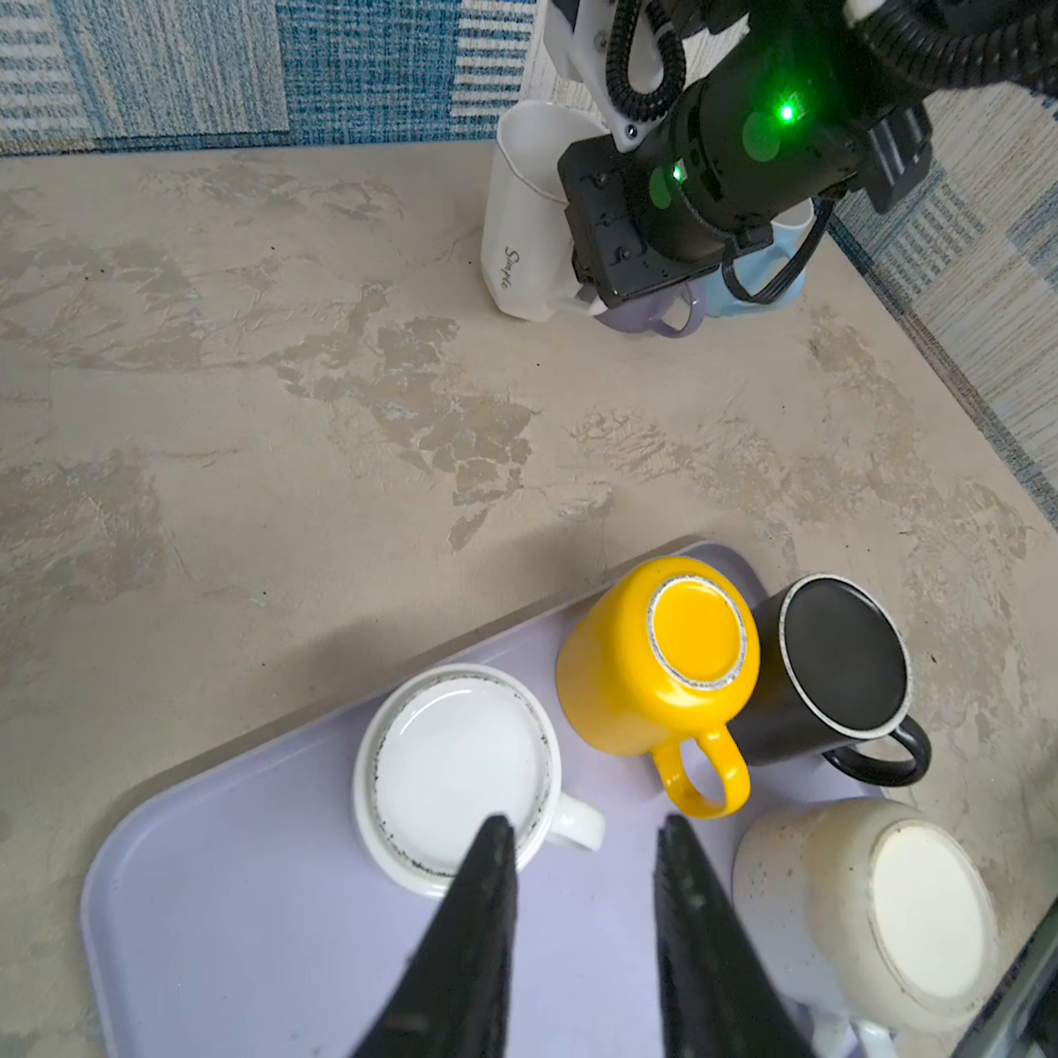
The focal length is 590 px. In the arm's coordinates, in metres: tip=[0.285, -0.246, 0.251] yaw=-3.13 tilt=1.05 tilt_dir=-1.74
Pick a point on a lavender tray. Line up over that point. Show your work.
Lavender tray: pixel (252, 935)
Spot straight below the gripper: (437, 889)
Error right in the image ~ -0.075 m
Error up in the image ~ -0.016 m
Image right, in the arm's axes = (cos(yaw), sin(yaw)) = (cos(-3.13), sin(-3.13)) = (-1.000, -0.012)
Image up, in the arm's axes = (-sin(yaw), cos(yaw)) = (0.012, -1.000)
Move = error right * image right + error up * image up = -0.075 * (-1.000, -0.012) + (-0.016) * (0.012, -1.000) = (0.075, 0.017) m
New position = tip + move = (0.285, -0.246) + (0.075, 0.017) = (0.360, -0.229) m
Length of the move = sqrt(0.075**2 + 0.017**2) = 0.077 m
Lined up before moving (within 0.02 m)? 0.077 >= 0.02, so no
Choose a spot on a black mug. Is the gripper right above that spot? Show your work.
Black mug: pixel (834, 685)
Spot straight below the gripper: (437, 889)
Error right in the image ~ 0.171 m
Error up in the image ~ 0.078 m
Image right, in the arm's axes = (cos(yaw), sin(yaw)) = (cos(-3.13), sin(-3.13)) = (-1.000, -0.012)
Image up, in the arm's axes = (-sin(yaw), cos(yaw)) = (0.012, -1.000)
Move = error right * image right + error up * image up = 0.171 * (-1.000, -0.012) + 0.078 * (0.012, -1.000) = (-0.170, -0.080) m
New position = tip + move = (0.285, -0.246) + (-0.170, -0.080) = (0.115, -0.326) m
Length of the move = sqrt((-0.170)**2 + (-0.080)**2) = 0.188 m
Lined up (within 0.02 m)? 0.188 >= 0.02, so no
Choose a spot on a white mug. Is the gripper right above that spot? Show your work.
White mug: pixel (458, 758)
Spot straight below the gripper: (437, 889)
Error right in the image ~ -0.006 m, after correcting for the viewing angle (in raw pixels, the point is right of the landing spot)
Error up in the image ~ 0.040 m
Image right, in the arm's axes = (cos(yaw), sin(yaw)) = (cos(-3.13), sin(-3.13)) = (-1.000, -0.012)
Image up, in the arm's axes = (-sin(yaw), cos(yaw)) = (0.012, -1.000)
Move = error right * image right + error up * image up = -0.006 * (-1.000, -0.012) + 0.040 * (0.012, -1.000) = (0.006, -0.040) m
New position = tip + move = (0.285, -0.246) + (0.006, -0.040) = (0.291, -0.286) m
Length of the move = sqrt(0.006**2 + (-0.040)**2) = 0.040 m
Lined up (within 0.02 m)? 0.040 >= 0.02, so no
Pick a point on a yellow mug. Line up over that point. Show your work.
Yellow mug: pixel (658, 663)
Spot straight below the gripper: (437, 889)
Error right in the image ~ 0.075 m
Error up in the image ~ 0.078 m
Image right, in the arm's axes = (cos(yaw), sin(yaw)) = (cos(-3.13), sin(-3.13)) = (-1.000, -0.012)
Image up, in the arm's axes = (-sin(yaw), cos(yaw)) = (0.012, -1.000)
Move = error right * image right + error up * image up = 0.075 * (-1.000, -0.012) + 0.078 * (0.012, -1.000) = (-0.074, -0.079) m
New position = tip + move = (0.285, -0.246) + (-0.074, -0.079) = (0.211, -0.325) m
Length of the move = sqrt((-0.074)**2 + (-0.079)**2) = 0.108 m
Lined up before moving (within 0.02 m)? 0.108 >= 0.02, so no
